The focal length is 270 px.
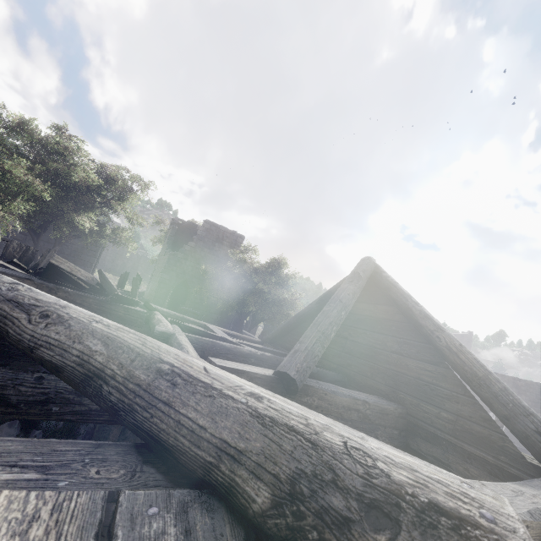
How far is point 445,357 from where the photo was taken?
16.4ft

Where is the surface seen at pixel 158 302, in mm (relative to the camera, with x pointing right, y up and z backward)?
(-9206, -2606, -22234)

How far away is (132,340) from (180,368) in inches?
16.8

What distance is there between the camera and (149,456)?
1.15m

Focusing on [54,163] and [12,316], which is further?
[54,163]

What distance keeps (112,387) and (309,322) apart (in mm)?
8045

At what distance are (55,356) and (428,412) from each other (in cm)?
576

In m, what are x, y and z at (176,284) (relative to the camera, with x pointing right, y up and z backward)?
(-7.99, -1.18, -22.92)

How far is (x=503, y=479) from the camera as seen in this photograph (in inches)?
154

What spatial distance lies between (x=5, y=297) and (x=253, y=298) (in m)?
15.9

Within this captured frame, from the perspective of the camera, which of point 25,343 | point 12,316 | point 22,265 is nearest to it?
point 25,343

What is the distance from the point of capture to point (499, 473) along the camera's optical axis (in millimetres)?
3969

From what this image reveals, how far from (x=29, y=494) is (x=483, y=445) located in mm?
5580

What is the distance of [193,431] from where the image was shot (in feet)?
3.49

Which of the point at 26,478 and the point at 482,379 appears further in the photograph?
the point at 482,379

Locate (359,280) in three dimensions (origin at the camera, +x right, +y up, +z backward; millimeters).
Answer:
(2111, -230, -6402)

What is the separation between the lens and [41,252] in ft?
60.5

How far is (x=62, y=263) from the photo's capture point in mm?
6105

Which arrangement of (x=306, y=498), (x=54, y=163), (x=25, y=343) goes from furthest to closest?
1. (x=54, y=163)
2. (x=25, y=343)
3. (x=306, y=498)

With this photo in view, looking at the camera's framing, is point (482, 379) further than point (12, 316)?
Yes

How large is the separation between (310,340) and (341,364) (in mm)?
3279

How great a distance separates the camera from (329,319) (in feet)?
16.3

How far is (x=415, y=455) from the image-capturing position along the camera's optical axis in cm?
491
